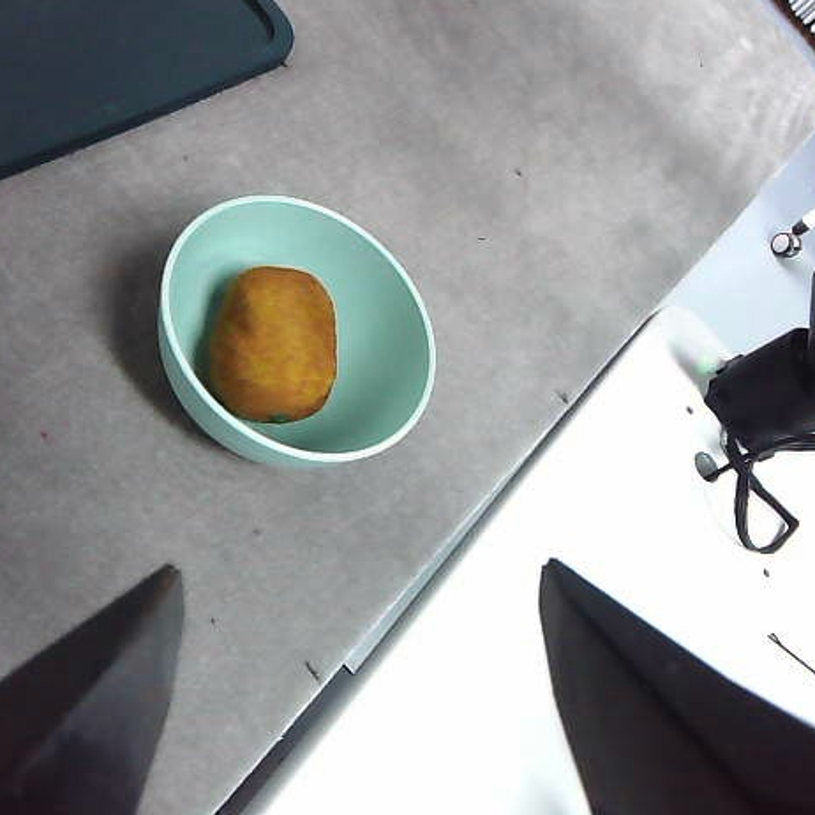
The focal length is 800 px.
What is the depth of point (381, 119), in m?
0.48
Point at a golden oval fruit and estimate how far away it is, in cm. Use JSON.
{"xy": [272, 341], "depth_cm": 32.4}
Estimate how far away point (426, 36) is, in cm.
53.9
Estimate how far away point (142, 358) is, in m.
0.35
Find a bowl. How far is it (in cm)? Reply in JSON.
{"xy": [397, 348], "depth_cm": 36.5}
